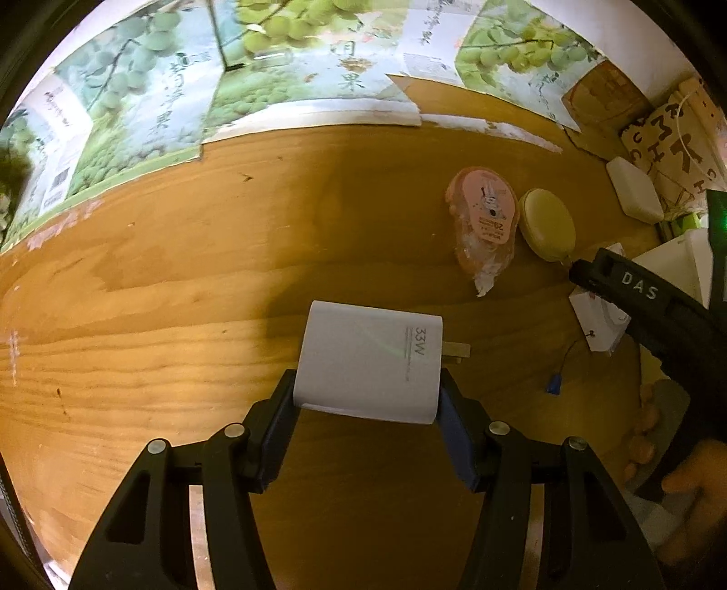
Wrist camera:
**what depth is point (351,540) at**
Roughly 120 mm.

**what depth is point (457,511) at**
Roughly 131 mm.

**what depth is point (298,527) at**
Roughly 118 mm.

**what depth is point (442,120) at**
Roughly 170 mm.

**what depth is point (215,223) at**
Roughly 137 mm.

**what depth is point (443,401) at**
Roughly 94 mm.

